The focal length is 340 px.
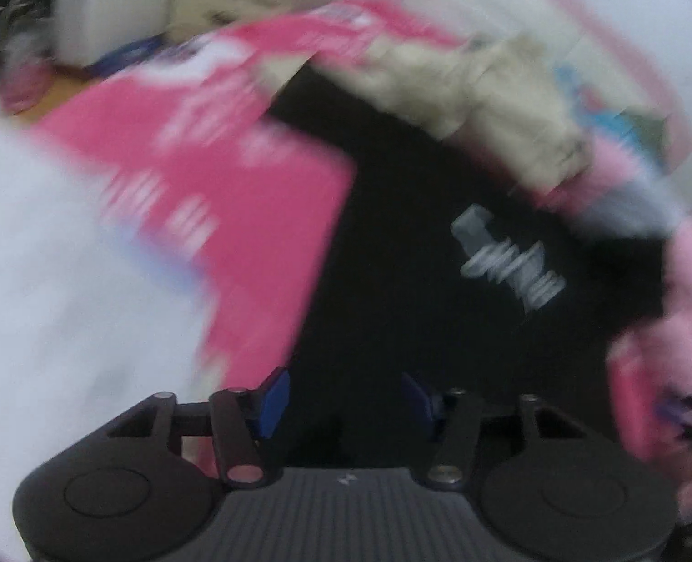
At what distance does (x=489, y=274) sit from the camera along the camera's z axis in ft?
1.12

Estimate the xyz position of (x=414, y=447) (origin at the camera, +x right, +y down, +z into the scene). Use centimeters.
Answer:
(5.0, 12.0, 22.0)

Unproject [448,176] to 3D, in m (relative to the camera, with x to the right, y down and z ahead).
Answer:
(0.131, -0.135, 0.405)

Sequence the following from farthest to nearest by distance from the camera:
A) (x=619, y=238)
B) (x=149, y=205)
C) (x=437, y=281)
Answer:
(x=619, y=238), (x=437, y=281), (x=149, y=205)

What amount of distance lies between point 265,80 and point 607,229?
0.59m

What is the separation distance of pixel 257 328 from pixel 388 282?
11.8 centimetres

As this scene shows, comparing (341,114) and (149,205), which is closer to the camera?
(149,205)

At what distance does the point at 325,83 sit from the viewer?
15.11 inches

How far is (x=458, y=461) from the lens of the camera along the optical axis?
2.43 inches

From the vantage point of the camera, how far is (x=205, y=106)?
1.039 ft

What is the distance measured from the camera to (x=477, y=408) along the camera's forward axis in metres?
0.09

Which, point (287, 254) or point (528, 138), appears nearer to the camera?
point (287, 254)

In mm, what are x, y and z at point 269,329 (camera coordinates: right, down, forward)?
(-53, 33, 229)

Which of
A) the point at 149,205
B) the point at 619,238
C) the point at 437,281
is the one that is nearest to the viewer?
the point at 149,205

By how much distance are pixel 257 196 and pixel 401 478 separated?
265 mm

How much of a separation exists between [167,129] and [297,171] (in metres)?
0.14

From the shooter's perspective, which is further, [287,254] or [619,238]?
[619,238]

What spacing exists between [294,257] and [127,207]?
147mm

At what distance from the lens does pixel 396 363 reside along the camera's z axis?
25.0 centimetres

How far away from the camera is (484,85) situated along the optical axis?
451mm

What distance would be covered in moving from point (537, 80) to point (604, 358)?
48.8cm

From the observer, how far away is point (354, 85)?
1.365 ft

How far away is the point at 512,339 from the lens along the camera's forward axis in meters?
0.31
